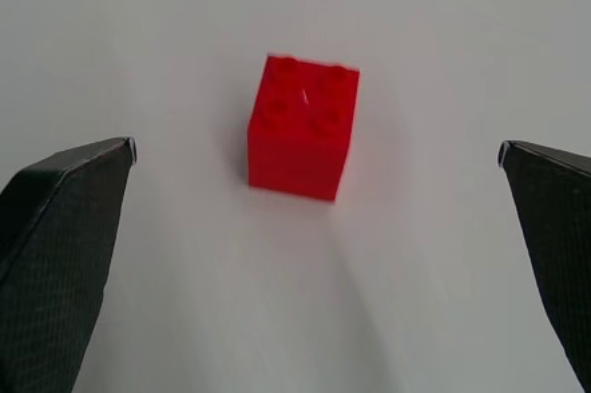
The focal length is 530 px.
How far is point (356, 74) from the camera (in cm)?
16.9
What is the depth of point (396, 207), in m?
0.181
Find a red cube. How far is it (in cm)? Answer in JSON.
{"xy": [300, 127], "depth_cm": 15.9}
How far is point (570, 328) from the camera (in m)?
0.077
